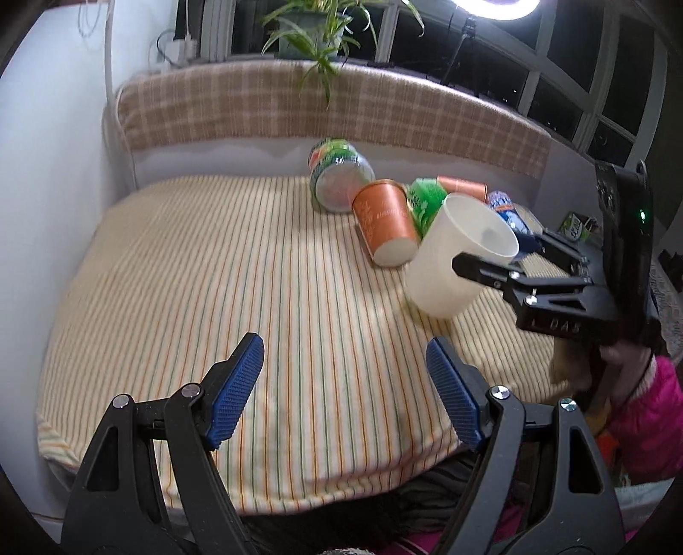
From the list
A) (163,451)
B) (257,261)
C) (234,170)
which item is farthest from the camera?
(234,170)

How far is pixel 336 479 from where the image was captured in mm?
146

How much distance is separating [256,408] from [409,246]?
8.27 inches

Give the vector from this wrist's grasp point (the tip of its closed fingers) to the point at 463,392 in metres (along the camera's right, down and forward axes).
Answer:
(0.039, 0.004, -0.059)

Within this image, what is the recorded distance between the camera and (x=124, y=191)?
1.204ft

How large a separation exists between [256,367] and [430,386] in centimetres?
16.4

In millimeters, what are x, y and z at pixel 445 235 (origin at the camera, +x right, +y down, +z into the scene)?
(76, -26, 185)

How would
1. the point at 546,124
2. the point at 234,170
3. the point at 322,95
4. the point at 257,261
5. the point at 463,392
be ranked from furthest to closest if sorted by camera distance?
the point at 546,124 → the point at 234,170 → the point at 322,95 → the point at 257,261 → the point at 463,392

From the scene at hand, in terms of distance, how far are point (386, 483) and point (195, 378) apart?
0.581 feet

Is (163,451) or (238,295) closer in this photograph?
(163,451)

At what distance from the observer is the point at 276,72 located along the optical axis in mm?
309

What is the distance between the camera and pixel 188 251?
0.27 meters

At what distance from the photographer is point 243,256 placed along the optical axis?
27.7 cm

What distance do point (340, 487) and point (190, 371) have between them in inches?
5.92

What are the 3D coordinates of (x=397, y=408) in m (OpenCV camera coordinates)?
(0.043, 0.110, 0.187)

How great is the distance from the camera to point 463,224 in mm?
220

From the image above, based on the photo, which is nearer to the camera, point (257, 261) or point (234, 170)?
point (257, 261)

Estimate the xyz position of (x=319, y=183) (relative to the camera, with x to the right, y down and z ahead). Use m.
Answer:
(-0.030, -0.108, 0.314)

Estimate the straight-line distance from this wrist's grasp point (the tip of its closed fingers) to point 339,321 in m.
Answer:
0.11

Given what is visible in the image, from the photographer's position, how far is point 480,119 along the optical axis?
40.2 cm

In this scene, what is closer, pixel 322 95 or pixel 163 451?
pixel 163 451

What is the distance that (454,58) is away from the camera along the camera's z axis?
38.2 centimetres

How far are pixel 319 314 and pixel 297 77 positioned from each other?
1.151ft

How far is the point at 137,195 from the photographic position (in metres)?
0.34

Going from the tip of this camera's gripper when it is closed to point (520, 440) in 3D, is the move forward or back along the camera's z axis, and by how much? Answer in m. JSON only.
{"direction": "back", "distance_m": 0.084}

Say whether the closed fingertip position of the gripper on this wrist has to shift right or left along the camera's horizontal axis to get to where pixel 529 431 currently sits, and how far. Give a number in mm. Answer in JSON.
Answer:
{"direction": "right", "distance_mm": 56}

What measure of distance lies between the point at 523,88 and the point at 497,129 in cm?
115.0
